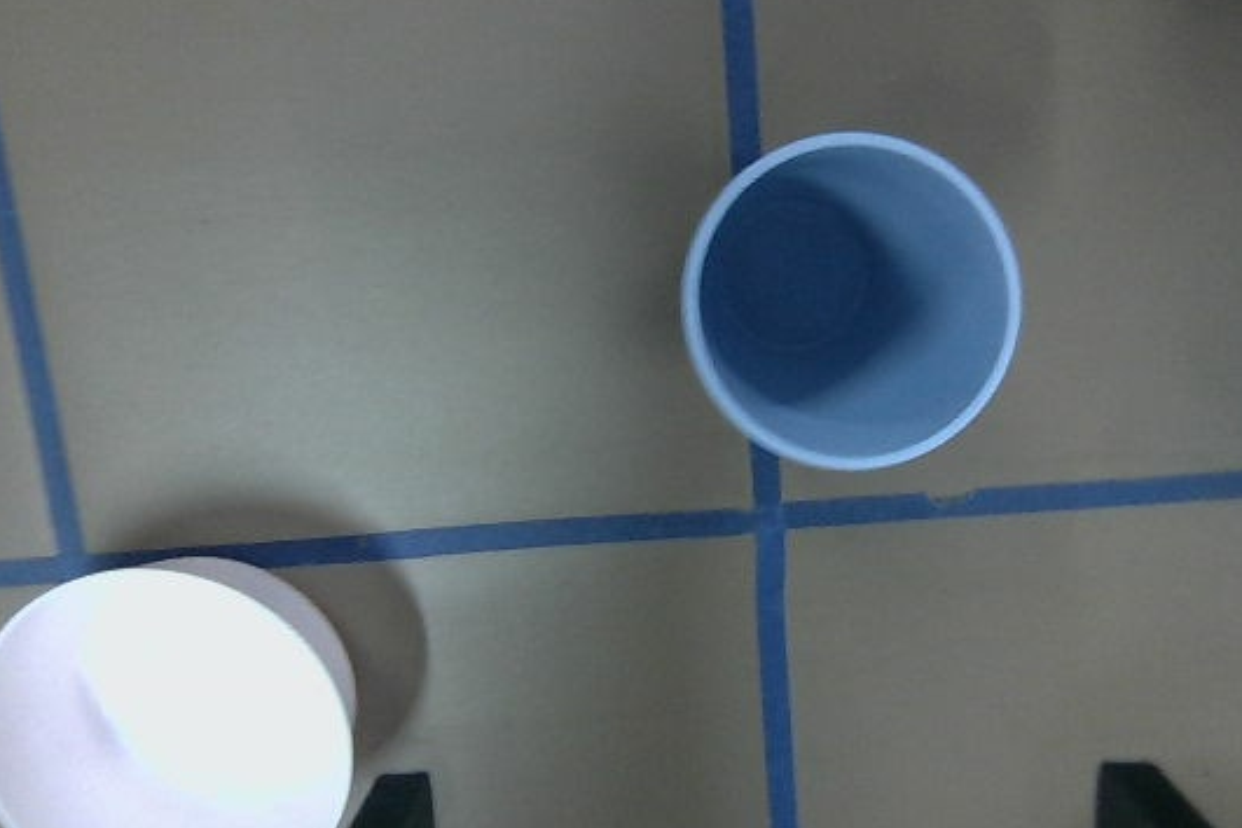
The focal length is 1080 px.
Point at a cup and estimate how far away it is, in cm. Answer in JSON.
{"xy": [850, 279], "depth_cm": 35.0}
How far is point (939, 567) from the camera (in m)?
0.373
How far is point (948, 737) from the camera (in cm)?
38.6
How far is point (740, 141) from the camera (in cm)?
34.6
